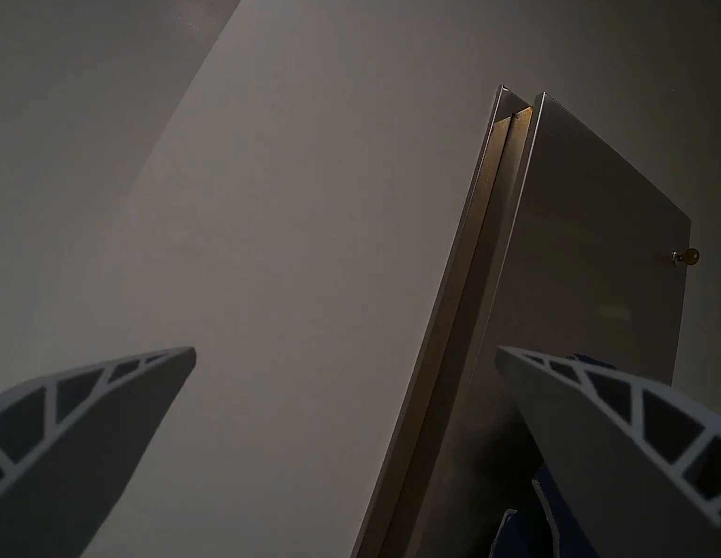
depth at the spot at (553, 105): 459 mm
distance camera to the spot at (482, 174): 472 mm
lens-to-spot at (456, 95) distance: 473 mm
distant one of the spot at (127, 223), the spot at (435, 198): The spot at (435, 198)
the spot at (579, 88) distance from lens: 569 mm
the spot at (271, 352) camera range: 368 mm
